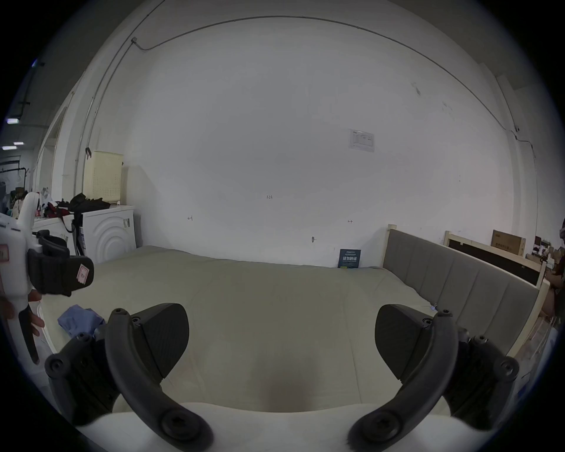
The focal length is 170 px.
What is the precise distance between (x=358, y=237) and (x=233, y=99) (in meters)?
1.48

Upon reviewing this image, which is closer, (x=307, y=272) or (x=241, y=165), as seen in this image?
(x=307, y=272)

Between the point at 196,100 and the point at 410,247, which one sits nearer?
the point at 410,247

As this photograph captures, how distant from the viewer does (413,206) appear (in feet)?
3.77

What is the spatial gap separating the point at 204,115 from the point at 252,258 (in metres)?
1.23

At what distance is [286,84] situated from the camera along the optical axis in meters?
1.03

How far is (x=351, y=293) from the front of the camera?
2.530 ft

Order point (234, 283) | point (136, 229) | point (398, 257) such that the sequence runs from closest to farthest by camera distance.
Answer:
1. point (234, 283)
2. point (398, 257)
3. point (136, 229)

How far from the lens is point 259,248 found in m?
1.23

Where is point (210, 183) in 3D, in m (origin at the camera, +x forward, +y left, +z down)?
(1.169, 0.545, -0.324)

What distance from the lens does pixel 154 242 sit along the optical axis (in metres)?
1.26

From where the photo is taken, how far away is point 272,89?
1.04 metres

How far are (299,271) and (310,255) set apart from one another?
0.716 ft

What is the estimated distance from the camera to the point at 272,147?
1123 millimetres

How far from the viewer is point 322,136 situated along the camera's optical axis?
3.612ft

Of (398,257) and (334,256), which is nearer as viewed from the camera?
(398,257)

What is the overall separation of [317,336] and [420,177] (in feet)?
4.91

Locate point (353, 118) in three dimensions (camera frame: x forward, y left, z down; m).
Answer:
(1.063, -0.561, -0.851)

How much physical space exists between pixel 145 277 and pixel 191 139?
1078mm

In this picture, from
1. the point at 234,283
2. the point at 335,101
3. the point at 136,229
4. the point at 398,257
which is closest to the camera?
the point at 234,283

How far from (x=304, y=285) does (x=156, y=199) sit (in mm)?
1401

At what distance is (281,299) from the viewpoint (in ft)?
2.34

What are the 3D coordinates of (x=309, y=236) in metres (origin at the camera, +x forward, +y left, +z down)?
(1.211, -0.198, 0.076)
